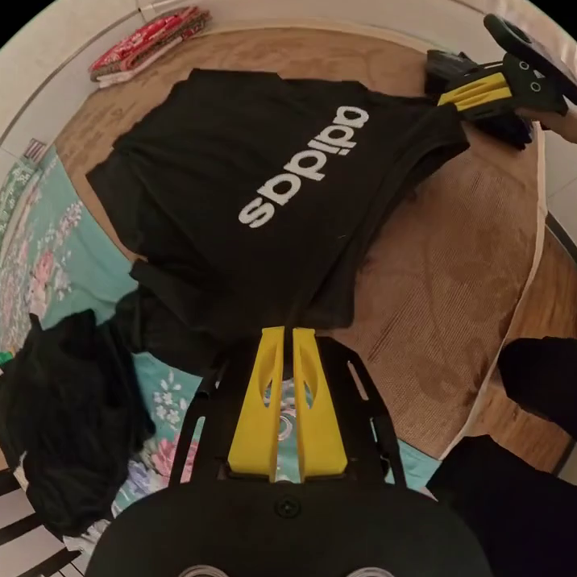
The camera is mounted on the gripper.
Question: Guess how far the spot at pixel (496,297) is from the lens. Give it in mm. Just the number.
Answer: 262

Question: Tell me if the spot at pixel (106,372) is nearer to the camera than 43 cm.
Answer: Yes

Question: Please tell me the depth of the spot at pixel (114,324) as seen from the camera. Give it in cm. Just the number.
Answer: 33.2

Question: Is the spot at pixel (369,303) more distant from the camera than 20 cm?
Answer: Yes

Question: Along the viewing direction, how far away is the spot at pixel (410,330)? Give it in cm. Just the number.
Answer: 26.9

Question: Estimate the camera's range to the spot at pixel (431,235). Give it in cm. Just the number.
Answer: 30.4

